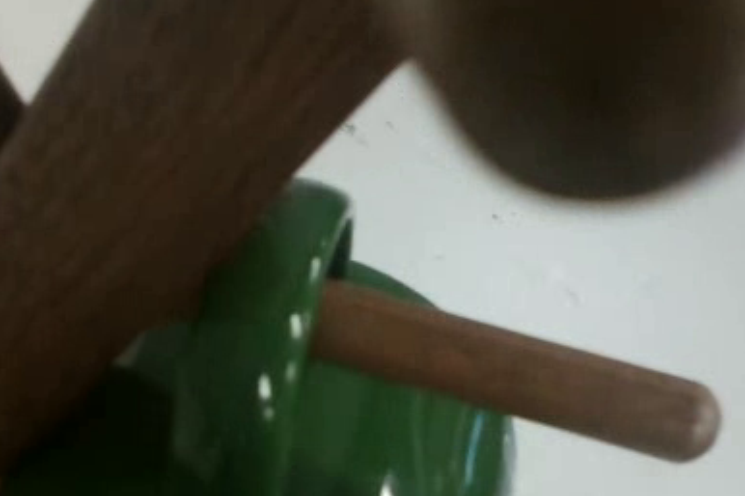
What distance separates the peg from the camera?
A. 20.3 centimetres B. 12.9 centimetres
B.
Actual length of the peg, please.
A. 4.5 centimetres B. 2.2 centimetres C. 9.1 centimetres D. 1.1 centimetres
A.
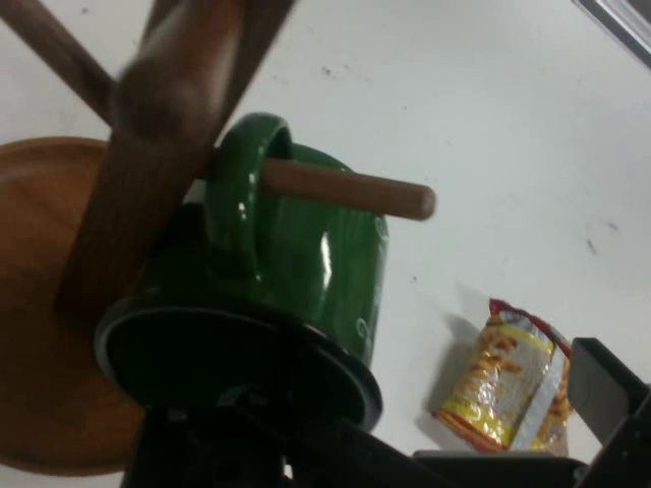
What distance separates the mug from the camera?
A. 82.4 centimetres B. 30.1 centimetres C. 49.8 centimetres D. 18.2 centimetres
D.
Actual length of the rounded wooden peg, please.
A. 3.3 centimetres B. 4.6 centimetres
B.
